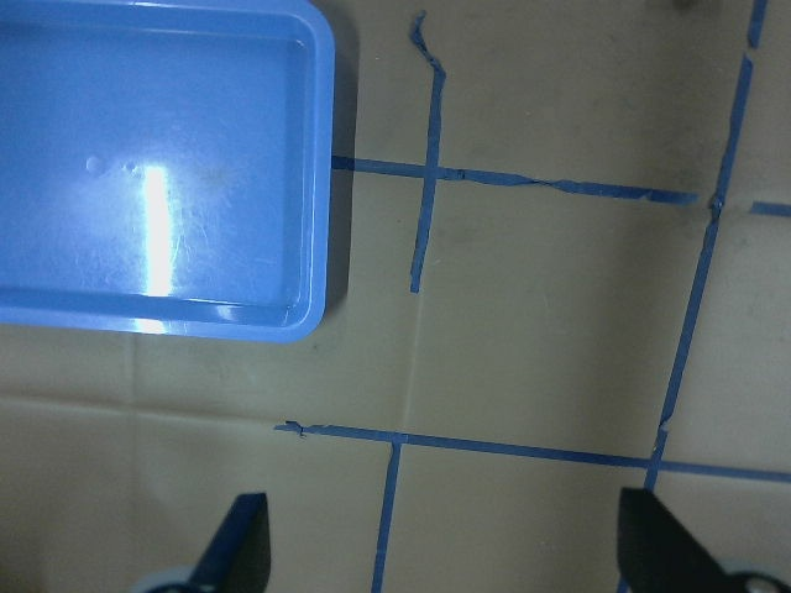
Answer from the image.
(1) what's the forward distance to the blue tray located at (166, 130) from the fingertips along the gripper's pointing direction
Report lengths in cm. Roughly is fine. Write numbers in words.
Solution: thirty-two centimetres
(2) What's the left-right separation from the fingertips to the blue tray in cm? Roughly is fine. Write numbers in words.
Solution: twenty centimetres to the left
